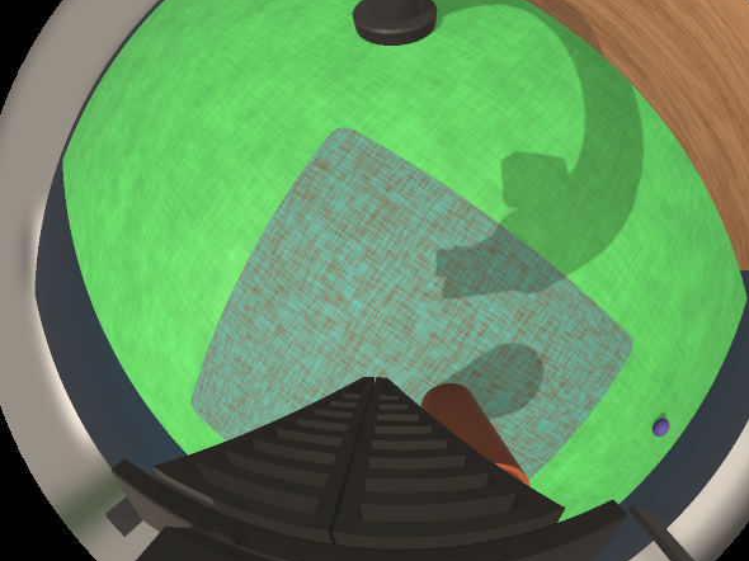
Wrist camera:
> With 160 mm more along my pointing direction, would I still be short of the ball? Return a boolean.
false
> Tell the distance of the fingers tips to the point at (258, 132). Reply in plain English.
It's 250 mm.
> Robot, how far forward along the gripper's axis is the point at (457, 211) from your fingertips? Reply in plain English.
Around 102 mm forward.
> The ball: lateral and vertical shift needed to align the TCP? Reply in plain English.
341 mm right and 163 mm down.
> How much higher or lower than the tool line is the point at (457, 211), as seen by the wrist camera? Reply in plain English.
Target offset 92 mm up.
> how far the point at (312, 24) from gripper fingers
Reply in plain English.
Something like 362 mm.
